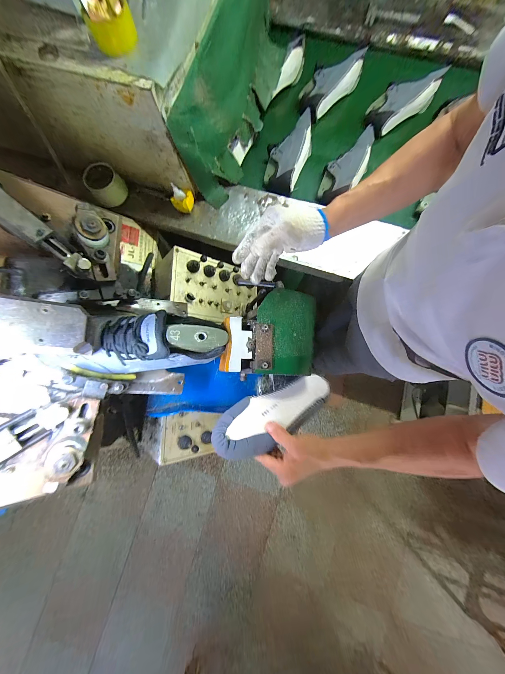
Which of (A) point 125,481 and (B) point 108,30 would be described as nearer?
(B) point 108,30

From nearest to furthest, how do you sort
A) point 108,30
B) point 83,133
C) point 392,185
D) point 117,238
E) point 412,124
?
point 392,185 → point 117,238 → point 108,30 → point 83,133 → point 412,124

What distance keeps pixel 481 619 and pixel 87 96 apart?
2.82m

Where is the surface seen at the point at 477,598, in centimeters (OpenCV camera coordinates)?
(127.1, 148.0, 126.6)

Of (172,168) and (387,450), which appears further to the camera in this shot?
(172,168)

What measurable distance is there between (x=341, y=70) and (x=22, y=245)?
1.17 m

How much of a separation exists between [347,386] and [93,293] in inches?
56.49

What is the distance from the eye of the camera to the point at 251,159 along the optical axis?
0.88 metres

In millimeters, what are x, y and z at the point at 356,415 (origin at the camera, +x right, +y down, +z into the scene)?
(642, 486, 1379)

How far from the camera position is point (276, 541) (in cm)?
131.9

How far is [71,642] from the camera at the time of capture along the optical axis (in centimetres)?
128.4

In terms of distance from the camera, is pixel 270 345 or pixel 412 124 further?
pixel 412 124

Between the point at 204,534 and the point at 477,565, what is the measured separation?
5.289ft

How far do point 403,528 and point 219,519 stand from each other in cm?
109.6

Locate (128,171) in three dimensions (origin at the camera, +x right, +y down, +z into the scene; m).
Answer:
(-0.434, -0.577, 0.781)

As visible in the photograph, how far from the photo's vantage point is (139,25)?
20.32 inches

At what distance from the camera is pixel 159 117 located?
0.55 metres

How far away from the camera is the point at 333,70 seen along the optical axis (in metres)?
0.81

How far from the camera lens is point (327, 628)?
1313 millimetres

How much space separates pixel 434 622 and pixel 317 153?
2500mm

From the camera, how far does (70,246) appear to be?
1.123ft

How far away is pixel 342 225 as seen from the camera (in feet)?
1.25

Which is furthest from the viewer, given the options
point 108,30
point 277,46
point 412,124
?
point 412,124
